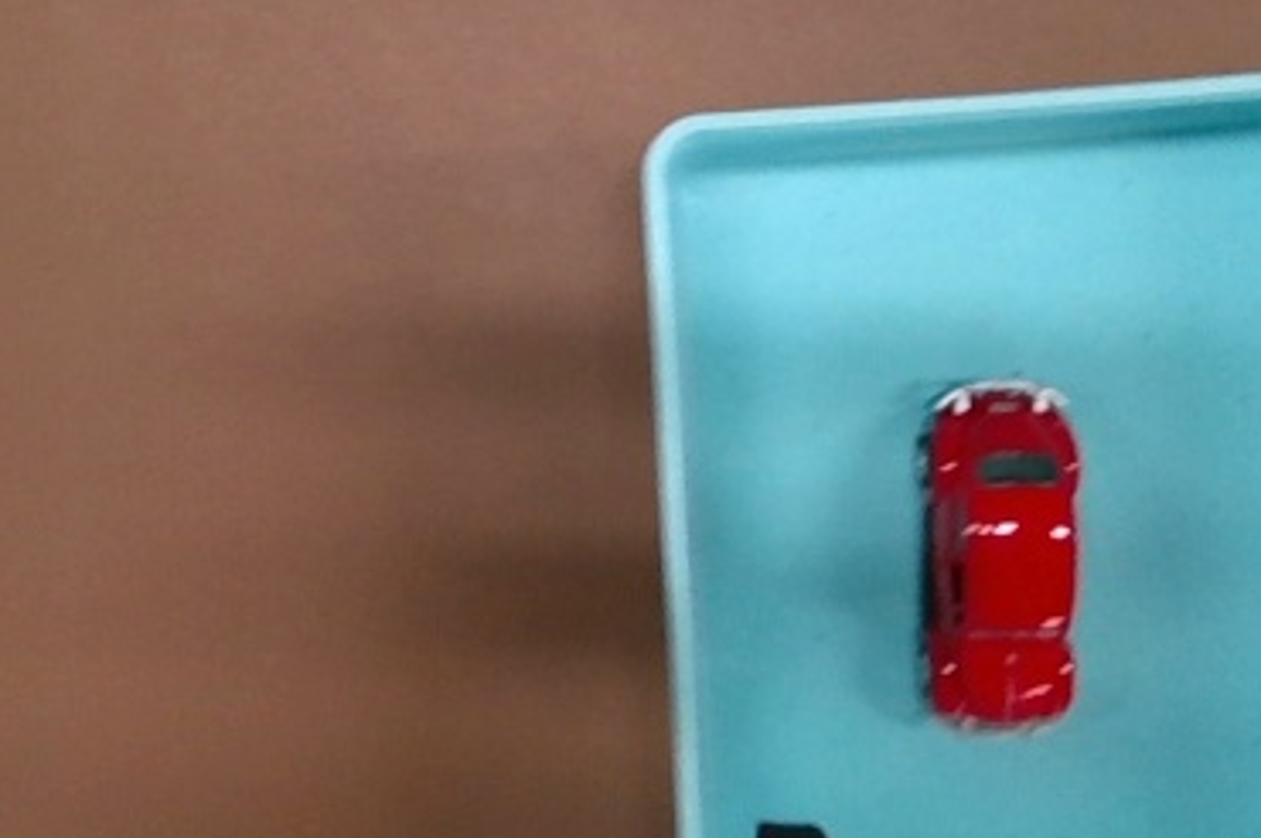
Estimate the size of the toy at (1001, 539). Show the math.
Physical size: about 10.7 cm
Edges: (1001, 383), (1001, 727)
Apparent size = 727 - 383 = 344 px
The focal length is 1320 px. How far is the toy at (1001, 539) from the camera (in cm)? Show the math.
Distance from the camera = focal length * physical size / apparent size = 1320 * 10.7 / 344 = 41.1 cm
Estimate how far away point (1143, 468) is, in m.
0.423
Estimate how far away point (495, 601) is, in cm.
45.9
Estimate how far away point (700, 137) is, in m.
0.341
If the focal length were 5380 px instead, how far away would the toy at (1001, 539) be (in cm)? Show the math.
Distance from the camera = focal length * physical size / apparent size = 5380 * 10.7 / 344 = 167.3 cm
